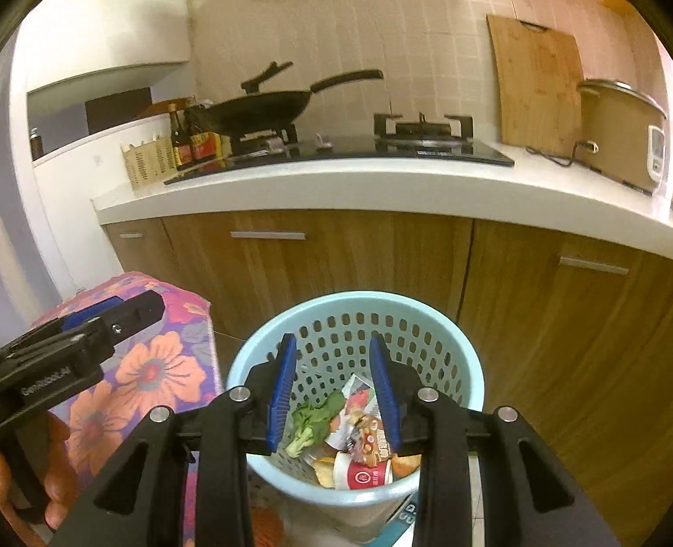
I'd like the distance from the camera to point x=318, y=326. Roughly 37.8 cm.
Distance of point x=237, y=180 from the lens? Roughly 37.2 cm.
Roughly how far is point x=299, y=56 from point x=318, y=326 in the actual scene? My estimate is 90.0 cm.
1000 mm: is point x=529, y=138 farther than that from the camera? no
